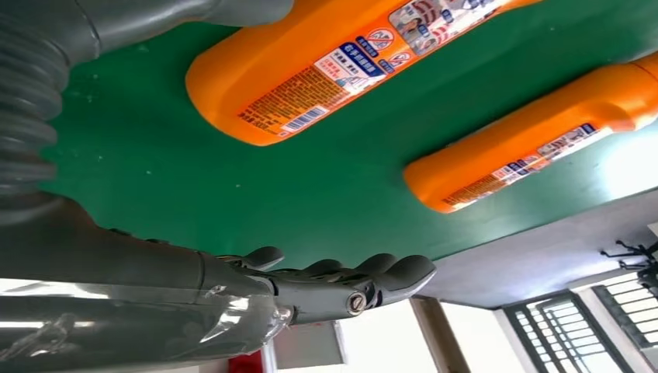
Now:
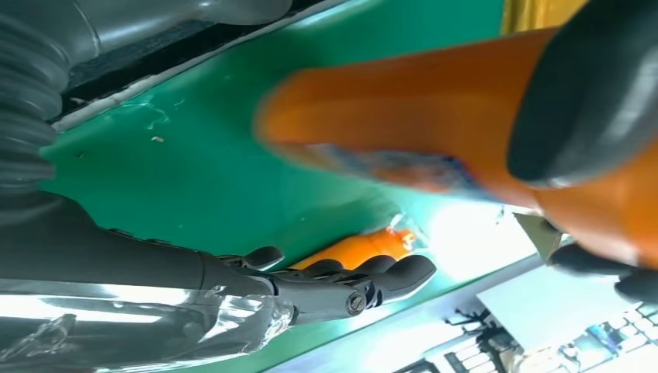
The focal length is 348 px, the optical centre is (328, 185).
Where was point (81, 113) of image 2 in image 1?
out of view
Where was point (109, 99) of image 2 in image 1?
out of view
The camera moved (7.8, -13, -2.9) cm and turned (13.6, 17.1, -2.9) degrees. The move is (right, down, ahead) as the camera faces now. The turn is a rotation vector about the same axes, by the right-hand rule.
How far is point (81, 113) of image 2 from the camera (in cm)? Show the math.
Match in image 1: out of view, so can't triangulate
Depth by eye ≈ 19.3 cm
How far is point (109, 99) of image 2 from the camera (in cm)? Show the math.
Match in image 1: out of view, so can't triangulate
Depth by eye ≈ 19.4 cm
